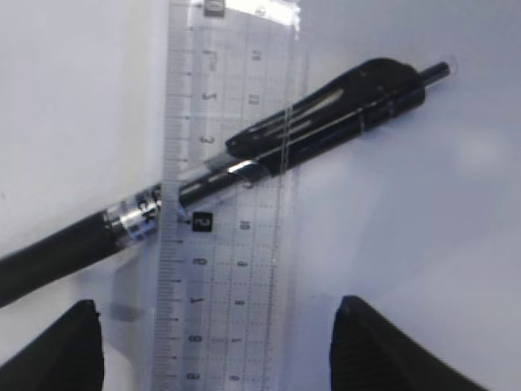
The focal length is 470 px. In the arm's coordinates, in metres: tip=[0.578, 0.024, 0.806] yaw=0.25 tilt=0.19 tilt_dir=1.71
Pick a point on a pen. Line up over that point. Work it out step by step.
Pen: at (384, 87)
Spot straight below the gripper: (213, 311)
Error right in the image ~ 0.042 m
Error up in the image ~ 0.056 m
Image right, in the arm's axes = (cos(yaw), sin(yaw)) = (cos(0.25), sin(0.25)) = (0.969, 0.247)
Image up, in the arm's axes = (-sin(yaw), cos(yaw)) = (-0.247, 0.969)
Move = error right * image right + error up * image up = 0.042 * (0.969, 0.247) + 0.056 * (-0.247, 0.969) = (0.027, 0.065) m
Goal = tip + move = (0.578, 0.024) + (0.027, 0.065) = (0.605, 0.089) m
Length of the move = sqrt(0.027**2 + 0.065**2) = 0.070 m
Lined up before the move (within 0.02 m)? 0.070 >= 0.02, so no
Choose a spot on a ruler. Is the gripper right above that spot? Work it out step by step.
Ruler: at (234, 72)
Spot straight below the gripper: (213, 311)
Error right in the image ~ 0.006 m
Error up in the image ~ 0.060 m
Image right, in the arm's axes = (cos(yaw), sin(yaw)) = (cos(0.25), sin(0.25)) = (0.969, 0.247)
Image up, in the arm's axes = (-sin(yaw), cos(yaw)) = (-0.247, 0.969)
Move = error right * image right + error up * image up = 0.006 * (0.969, 0.247) + 0.060 * (-0.247, 0.969) = (-0.009, 0.060) m
Goal = tip + move = (0.578, 0.024) + (-0.009, 0.060) = (0.569, 0.084) m
Length of the move = sqrt((-0.009)**2 + 0.060**2) = 0.061 m
Lined up (within 0.02 m)? 0.061 >= 0.02, so no
